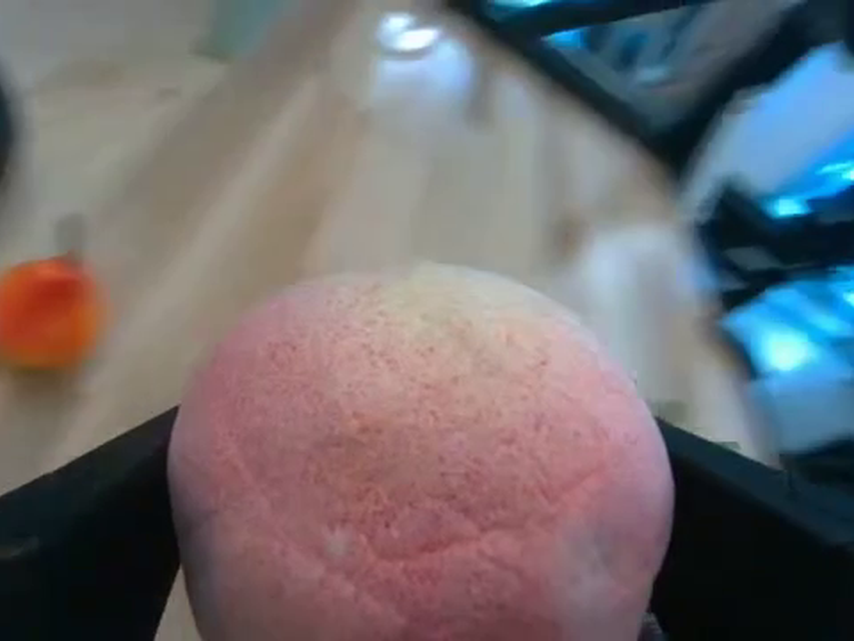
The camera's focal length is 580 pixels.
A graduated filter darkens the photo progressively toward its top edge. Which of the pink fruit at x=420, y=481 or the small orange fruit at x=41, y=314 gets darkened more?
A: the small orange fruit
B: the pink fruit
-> A
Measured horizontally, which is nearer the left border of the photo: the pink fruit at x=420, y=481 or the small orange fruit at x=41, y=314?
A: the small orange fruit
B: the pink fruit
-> A
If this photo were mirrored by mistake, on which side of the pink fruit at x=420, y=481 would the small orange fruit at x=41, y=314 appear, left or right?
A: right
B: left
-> A
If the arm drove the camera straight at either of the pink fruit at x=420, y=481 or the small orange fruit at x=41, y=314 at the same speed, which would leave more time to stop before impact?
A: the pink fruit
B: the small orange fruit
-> B
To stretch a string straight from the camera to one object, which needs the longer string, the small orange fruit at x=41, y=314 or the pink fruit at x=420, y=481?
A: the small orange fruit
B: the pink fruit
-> A
